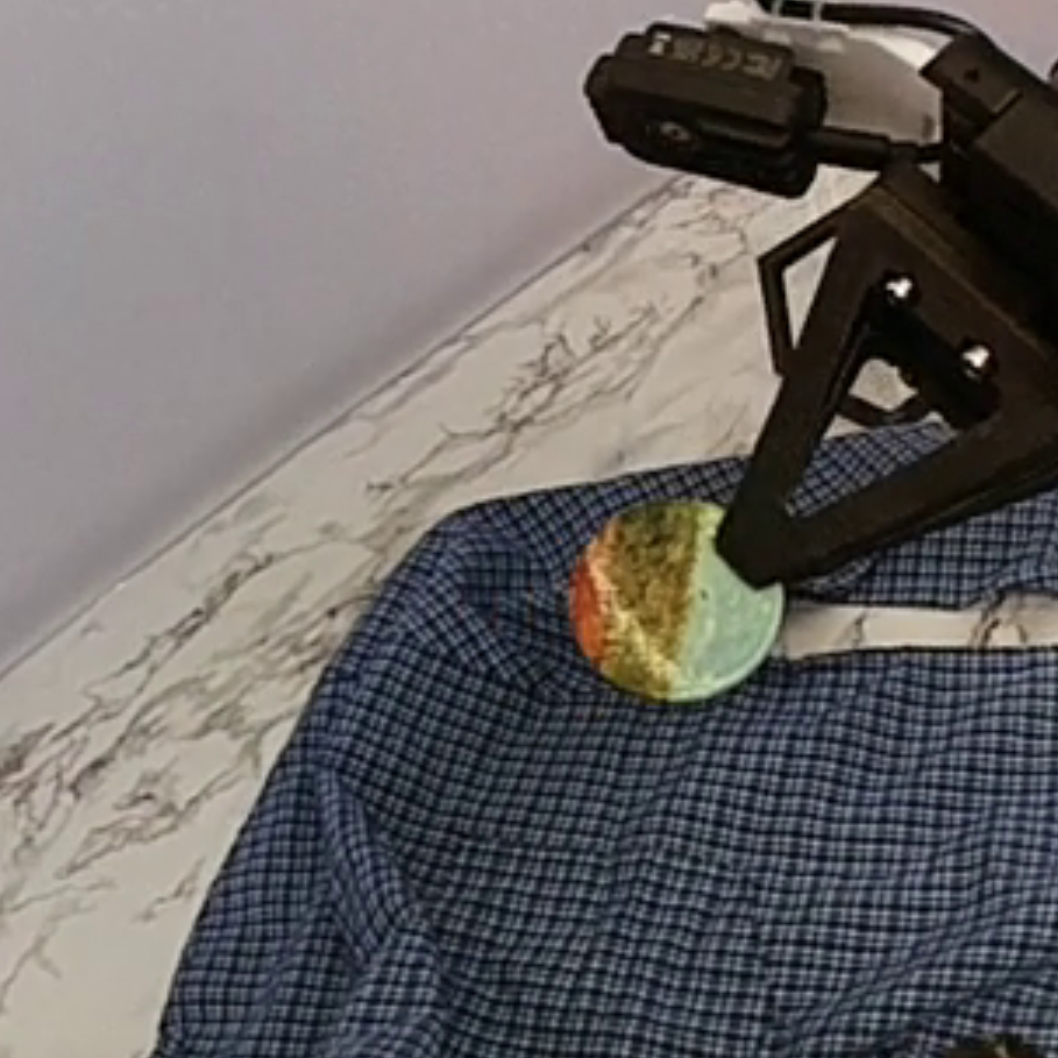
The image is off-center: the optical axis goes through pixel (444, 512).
With the camera at the origin and axes x right, y down, z forward, what are the coordinates of the thin pale disc in millimeters? -> 45, 22, 227
